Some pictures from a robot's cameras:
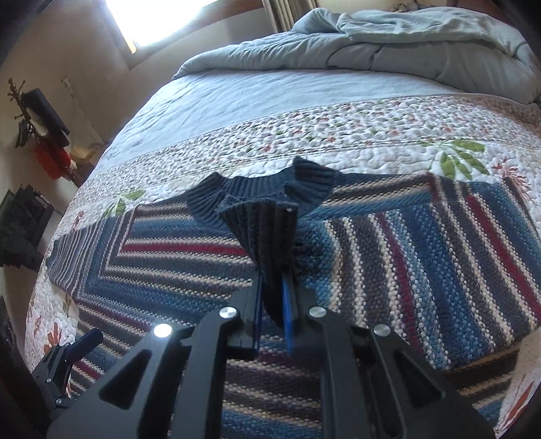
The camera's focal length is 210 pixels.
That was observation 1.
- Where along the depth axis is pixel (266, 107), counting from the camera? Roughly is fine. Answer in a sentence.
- The range from the camera to pixel (266, 107) is 44cm.
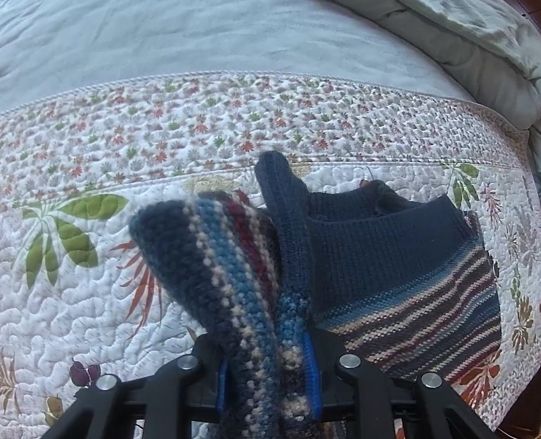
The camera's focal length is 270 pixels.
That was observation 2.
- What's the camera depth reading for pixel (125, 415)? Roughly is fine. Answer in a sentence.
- The photo places pixel (125, 415) at a depth of 6cm.
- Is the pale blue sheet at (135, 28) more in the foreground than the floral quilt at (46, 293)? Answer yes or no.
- No
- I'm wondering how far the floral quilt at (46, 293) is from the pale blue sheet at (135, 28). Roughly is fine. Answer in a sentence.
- Measured point to point, the pale blue sheet at (135, 28) and the floral quilt at (46, 293) are 42cm apart.
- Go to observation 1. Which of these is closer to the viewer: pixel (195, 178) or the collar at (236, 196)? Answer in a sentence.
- Depth-wise, of pixel (195, 178) and the collar at (236, 196), the nearer is the collar at (236, 196).
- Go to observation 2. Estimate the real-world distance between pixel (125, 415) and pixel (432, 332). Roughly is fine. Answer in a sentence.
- The direct distance between pixel (125, 415) and pixel (432, 332) works out to 32cm.
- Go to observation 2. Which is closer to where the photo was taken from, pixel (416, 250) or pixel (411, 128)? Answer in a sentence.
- Comparing how far pixel (416, 250) and pixel (411, 128) are from the camera, the nearer is pixel (416, 250).
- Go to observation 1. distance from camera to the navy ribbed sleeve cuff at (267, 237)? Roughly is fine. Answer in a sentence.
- The distance from the camera to the navy ribbed sleeve cuff at (267, 237) is 11cm.
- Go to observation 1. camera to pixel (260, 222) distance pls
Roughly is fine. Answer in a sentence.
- By my estimate, pixel (260, 222) is 11cm from the camera.
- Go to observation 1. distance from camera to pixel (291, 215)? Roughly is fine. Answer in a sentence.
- The distance from the camera to pixel (291, 215) is 11cm.
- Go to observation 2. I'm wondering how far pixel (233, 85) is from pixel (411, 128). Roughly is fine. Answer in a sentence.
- From pixel (411, 128) to pixel (233, 85) it is 30cm.
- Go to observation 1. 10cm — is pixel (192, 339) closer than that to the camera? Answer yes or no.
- Yes
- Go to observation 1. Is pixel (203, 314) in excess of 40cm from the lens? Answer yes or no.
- No
